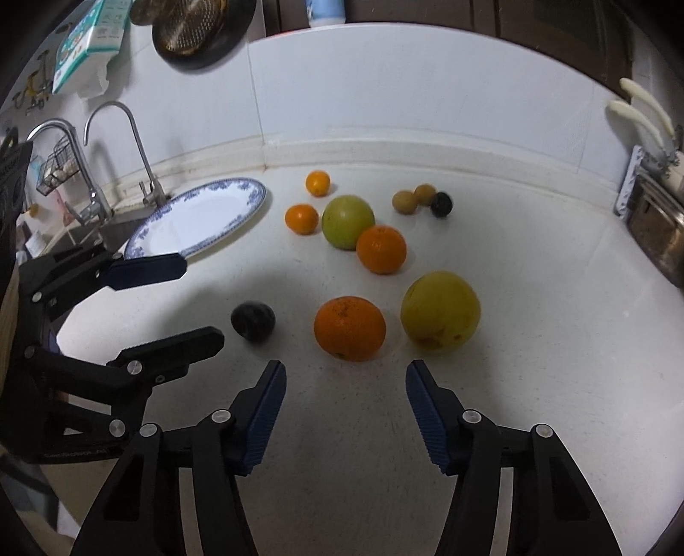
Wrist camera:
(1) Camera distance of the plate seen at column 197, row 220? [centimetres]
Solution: 30.4 centimetres
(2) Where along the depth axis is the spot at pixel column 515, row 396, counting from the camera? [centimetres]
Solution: 13.2 centimetres
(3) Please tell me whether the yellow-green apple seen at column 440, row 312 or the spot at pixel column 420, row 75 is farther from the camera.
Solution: the spot at pixel column 420, row 75
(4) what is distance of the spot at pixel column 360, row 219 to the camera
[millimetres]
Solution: 213 millimetres
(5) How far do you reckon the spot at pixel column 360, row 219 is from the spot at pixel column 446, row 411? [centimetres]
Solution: 17.1 centimetres
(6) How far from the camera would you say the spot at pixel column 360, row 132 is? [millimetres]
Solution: 366 millimetres
